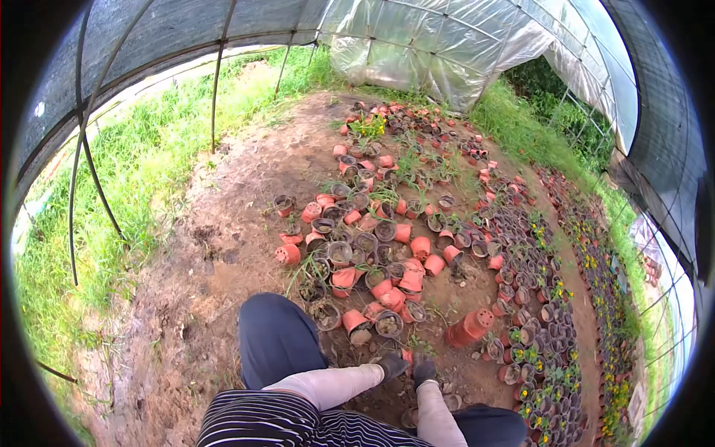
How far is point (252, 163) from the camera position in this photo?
51.07 inches

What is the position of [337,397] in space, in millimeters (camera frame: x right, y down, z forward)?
(-48, 330, 363)

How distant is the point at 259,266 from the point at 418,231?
781 mm

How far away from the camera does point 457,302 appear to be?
94.8cm

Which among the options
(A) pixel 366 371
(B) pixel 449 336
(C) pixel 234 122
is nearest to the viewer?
(A) pixel 366 371

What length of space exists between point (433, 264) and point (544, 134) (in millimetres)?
3004

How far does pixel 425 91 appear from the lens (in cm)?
250.2

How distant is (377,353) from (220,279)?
0.702 meters

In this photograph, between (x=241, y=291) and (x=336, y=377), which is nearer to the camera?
(x=336, y=377)

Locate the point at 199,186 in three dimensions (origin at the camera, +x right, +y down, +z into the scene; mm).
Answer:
(-1018, -270, 1161)

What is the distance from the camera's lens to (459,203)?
1429mm

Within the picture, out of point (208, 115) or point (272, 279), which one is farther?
point (208, 115)

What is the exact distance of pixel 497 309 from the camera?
0.928m

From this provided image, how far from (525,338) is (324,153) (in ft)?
5.371

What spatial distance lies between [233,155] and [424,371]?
1.605m

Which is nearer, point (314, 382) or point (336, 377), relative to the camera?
point (314, 382)

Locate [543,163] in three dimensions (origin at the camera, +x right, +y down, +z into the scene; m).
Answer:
(2.506, -0.912, 2.343)

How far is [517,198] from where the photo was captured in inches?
62.29

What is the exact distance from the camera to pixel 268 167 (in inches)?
50.55

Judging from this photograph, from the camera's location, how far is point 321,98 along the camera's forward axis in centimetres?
222.5

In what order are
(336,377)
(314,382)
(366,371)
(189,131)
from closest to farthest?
(314,382)
(336,377)
(366,371)
(189,131)

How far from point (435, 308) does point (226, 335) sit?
2.767 ft

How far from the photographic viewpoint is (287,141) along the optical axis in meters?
1.512
